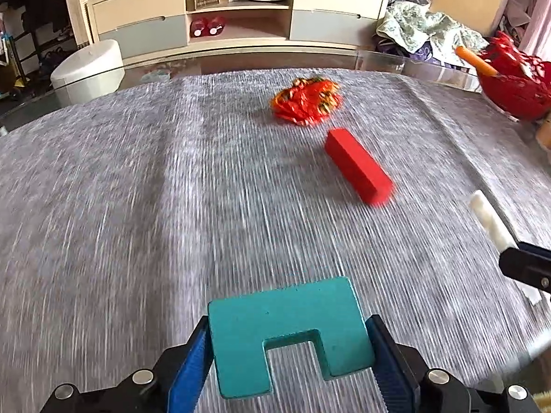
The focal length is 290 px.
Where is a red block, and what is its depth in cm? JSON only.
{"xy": [357, 167], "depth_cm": 21.6}
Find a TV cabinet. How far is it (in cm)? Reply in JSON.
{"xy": [240, 17], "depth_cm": 120.3}
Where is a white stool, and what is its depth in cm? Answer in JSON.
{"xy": [88, 69], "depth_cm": 70.6}
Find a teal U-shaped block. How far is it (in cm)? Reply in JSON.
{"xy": [289, 335], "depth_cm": 10.2}
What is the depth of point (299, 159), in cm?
24.1
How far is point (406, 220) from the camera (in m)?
0.218
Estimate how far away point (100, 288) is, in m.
0.164
